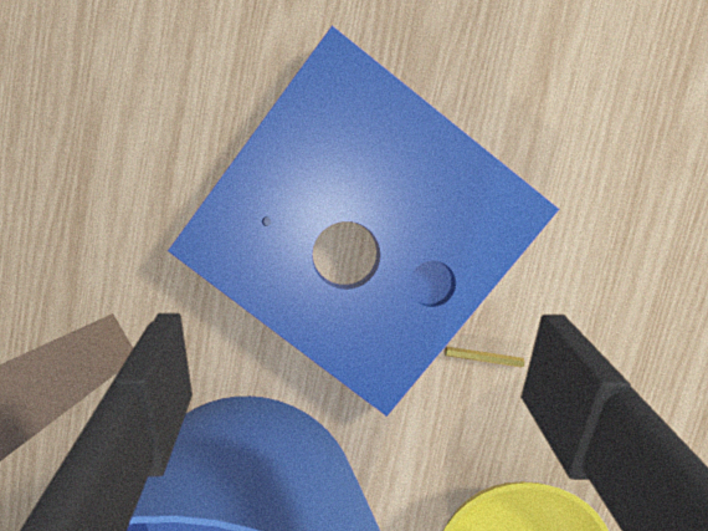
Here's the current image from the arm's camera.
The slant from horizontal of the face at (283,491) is 83 degrees.
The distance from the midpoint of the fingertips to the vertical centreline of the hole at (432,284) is 4.8 cm.
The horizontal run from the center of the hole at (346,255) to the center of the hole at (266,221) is 4.4 cm.
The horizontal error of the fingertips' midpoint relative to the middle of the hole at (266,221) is 4.7 cm.
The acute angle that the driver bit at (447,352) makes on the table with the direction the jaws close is 8 degrees.
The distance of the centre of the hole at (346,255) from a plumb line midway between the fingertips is 1.4 cm.
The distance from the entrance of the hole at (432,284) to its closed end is 0.9 cm.
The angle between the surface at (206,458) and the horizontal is 82 degrees.
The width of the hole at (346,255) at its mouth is 3.5 cm.
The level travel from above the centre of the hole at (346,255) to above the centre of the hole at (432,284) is 4.6 cm.
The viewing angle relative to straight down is 7 degrees.
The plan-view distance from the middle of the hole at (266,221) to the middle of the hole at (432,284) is 8.9 cm.
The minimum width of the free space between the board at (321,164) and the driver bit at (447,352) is 0.6 cm.
